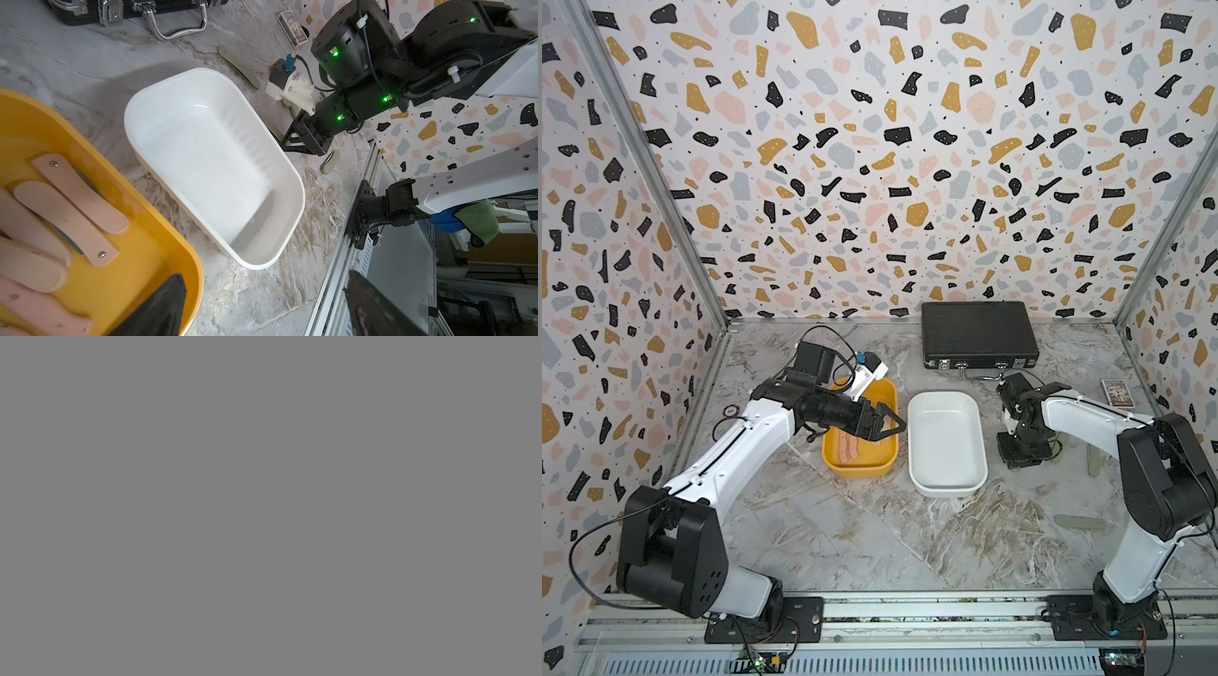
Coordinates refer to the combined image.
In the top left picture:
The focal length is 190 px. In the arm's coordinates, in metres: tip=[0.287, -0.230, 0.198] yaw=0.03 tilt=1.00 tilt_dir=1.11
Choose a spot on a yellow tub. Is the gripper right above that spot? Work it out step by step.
Yellow tub: pixel (187, 262)
Spot straight below the gripper: (194, 267)
Offset right in the picture ≈ -0.003 m
Offset up in the picture ≈ 0.004 m
Picture right, in the arm's axes = (cos(yaw), sin(yaw)) = (cos(0.03), sin(0.03)) = (1.000, 0.030)
Picture up, in the arm's axes = (-sin(yaw), cos(yaw)) = (-0.030, 1.000)
Move = offset right × picture right + offset up × picture up = -0.003 × (1.000, 0.030) + 0.004 × (-0.030, 1.000) = (-0.003, 0.004) m
Target = tip + move = (0.287, -0.230) + (-0.003, 0.004) = (0.284, -0.226) m
Length of the move = √((-0.003)² + 0.004²) = 0.005 m
Lined up (within 0.02 m)? 0.005 < 0.02, so yes
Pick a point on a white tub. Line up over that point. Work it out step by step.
White tub: pixel (297, 179)
Spot straight below the gripper: (194, 267)
Offset right in the picture ≈ 0.150 m
Offset up in the picture ≈ 0.117 m
Picture right, in the arm's axes = (cos(yaw), sin(yaw)) = (cos(0.03), sin(0.03)) = (1.000, 0.030)
Picture up, in the arm's axes = (-sin(yaw), cos(yaw)) = (-0.030, 1.000)
Move = offset right × picture right + offset up × picture up = 0.150 × (1.000, 0.030) + 0.117 × (-0.030, 1.000) = (0.146, 0.122) m
Target = tip + move = (0.287, -0.230) + (0.146, 0.122) = (0.433, -0.108) m
Length of the move = √(0.146² + 0.122²) = 0.190 m
Already lined up (within 0.02 m)? 0.190 ≥ 0.02, so no
